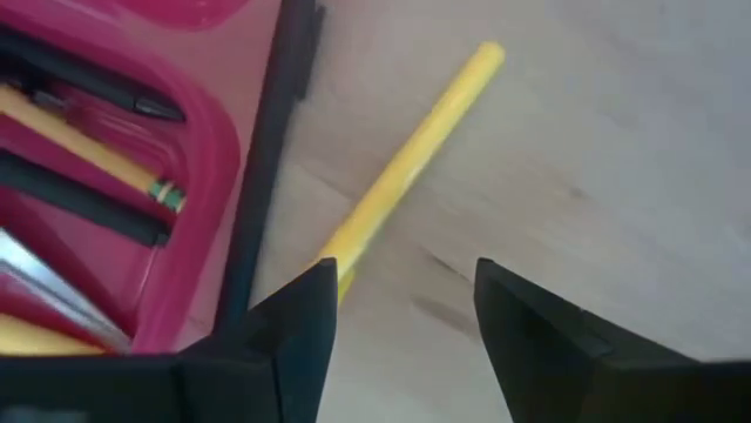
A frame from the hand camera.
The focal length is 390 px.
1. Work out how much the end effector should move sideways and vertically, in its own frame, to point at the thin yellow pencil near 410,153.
0.1 cm to the right and 3.1 cm up
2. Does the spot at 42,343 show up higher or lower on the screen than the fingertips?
lower
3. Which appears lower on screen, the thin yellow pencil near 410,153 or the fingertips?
the fingertips
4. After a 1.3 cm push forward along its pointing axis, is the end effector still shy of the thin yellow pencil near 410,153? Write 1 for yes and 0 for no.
1
